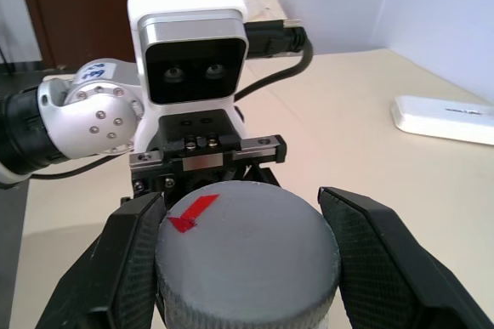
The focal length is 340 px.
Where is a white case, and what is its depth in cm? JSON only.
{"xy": [451, 120], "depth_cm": 55.1}
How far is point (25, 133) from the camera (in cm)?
22.1
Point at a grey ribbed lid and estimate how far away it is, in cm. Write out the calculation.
Position in the image: (249, 278)
Opposite edges: (157, 257), (338, 272)
Size in pixels = sqrt((338 - 157)^2 + (272 - 257)^2) = 182 px
True size: about 4.4 cm
Distance = focal length * true size / size in pixels = 340 * 4.4 / 182 = 8.2 cm
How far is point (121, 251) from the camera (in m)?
0.068
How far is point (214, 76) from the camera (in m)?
0.146
